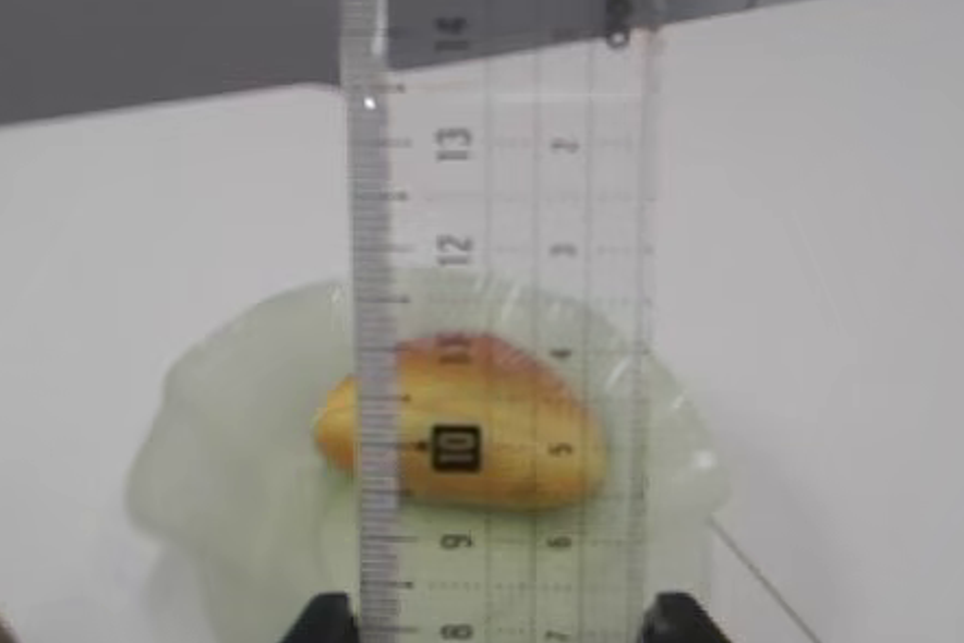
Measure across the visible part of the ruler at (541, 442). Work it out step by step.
Actual size: about 2.9 cm
Opposite edges: (358, 442), (646, 442)
Size in pixels = 646 - 358 = 288 px
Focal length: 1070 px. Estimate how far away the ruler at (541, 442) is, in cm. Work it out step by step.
Depth = focal length * actual size / size in pixels = 1070 * 2.9 / 288 = 10.8 cm
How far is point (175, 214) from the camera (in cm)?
59.5
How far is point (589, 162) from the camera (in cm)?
10.0
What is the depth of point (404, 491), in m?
0.108
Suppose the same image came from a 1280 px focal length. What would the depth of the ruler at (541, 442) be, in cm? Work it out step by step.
Depth = focal length * actual size / size in pixels = 1280 * 2.9 / 288 = 12.9 cm
